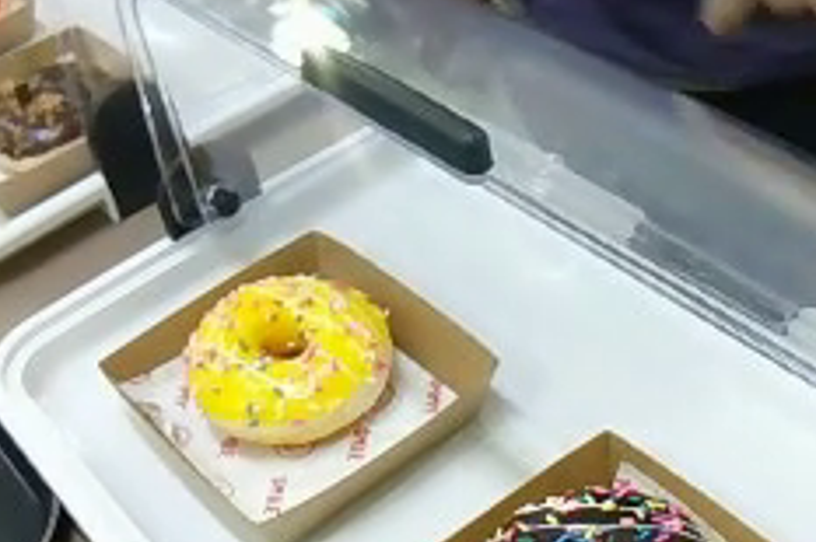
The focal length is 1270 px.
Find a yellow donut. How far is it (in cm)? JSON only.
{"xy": [292, 354], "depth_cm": 58.5}
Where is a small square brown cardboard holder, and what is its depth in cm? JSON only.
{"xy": [425, 330], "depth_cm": 57.1}
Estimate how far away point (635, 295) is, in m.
0.604
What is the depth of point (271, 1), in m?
0.482
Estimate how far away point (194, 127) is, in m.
0.621
